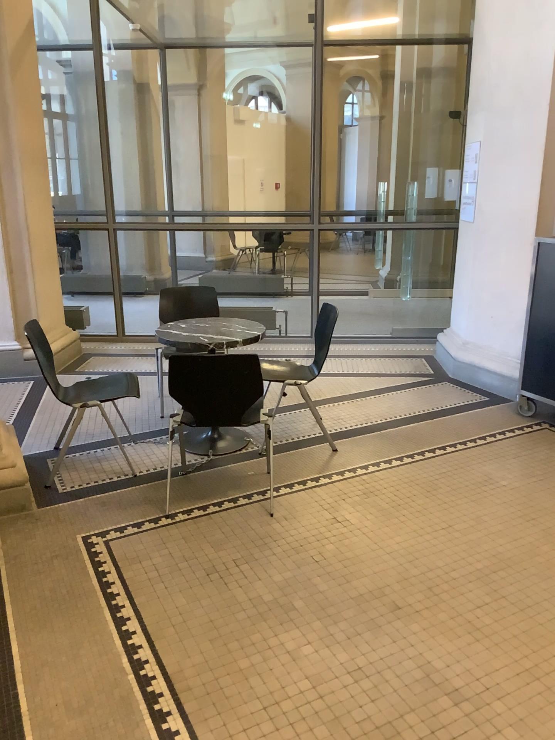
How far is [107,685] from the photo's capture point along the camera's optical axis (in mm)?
1953

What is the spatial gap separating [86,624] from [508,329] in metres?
3.57

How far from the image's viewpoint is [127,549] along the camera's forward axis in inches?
105

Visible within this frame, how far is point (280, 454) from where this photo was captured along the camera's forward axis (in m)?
3.61

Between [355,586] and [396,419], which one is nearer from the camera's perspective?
[355,586]

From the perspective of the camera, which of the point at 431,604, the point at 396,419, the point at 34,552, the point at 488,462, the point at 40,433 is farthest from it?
the point at 396,419

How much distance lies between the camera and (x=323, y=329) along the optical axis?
11.8 feet

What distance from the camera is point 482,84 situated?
430cm

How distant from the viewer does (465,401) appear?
4418 mm

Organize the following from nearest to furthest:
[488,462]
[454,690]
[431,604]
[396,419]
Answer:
[454,690] → [431,604] → [488,462] → [396,419]

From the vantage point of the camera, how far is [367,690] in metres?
1.93

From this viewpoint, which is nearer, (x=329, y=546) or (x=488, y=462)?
(x=329, y=546)

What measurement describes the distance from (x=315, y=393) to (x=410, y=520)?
182 centimetres

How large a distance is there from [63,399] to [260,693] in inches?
79.6

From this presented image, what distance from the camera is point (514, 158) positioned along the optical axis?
4289mm

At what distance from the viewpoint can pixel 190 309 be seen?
4.43 m

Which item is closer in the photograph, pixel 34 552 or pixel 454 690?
pixel 454 690

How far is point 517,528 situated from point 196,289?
274 centimetres

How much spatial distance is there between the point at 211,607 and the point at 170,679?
35 centimetres

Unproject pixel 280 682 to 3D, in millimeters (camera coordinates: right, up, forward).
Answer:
(13, -1021, 1960)

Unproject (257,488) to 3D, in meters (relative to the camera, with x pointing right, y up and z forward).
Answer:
(-0.10, -0.66, 3.21)

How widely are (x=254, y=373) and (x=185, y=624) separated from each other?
3.66 feet

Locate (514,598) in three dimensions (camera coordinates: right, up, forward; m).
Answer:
(0.90, -0.90, 2.33)
